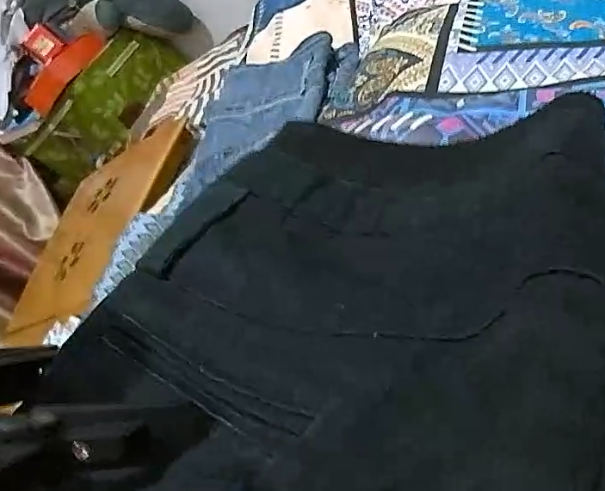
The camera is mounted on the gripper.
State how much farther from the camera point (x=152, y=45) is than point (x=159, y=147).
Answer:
823 millimeters
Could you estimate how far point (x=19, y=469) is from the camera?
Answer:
104 millimeters
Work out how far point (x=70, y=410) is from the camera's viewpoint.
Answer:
127 millimeters
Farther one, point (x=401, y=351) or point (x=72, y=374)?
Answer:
point (x=72, y=374)
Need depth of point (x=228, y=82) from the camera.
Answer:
569 millimeters
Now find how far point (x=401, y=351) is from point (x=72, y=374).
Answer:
131 millimeters
